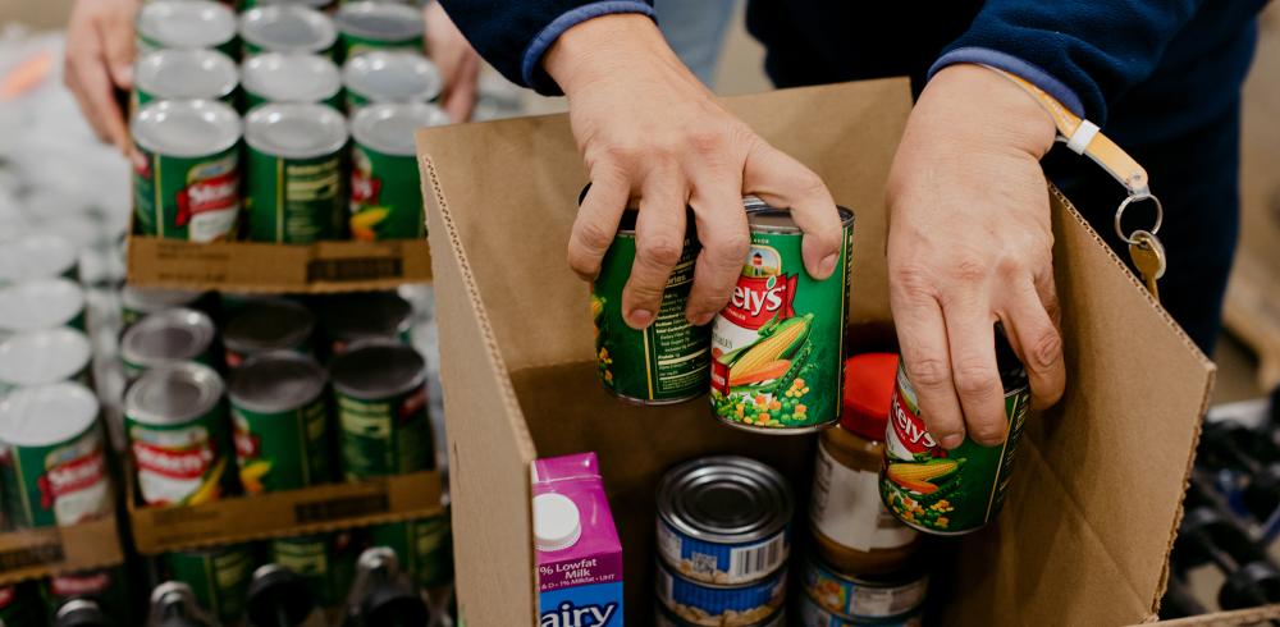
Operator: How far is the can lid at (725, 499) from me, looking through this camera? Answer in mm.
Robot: 1121 millimeters
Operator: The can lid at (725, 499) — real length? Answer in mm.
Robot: 83 millimeters
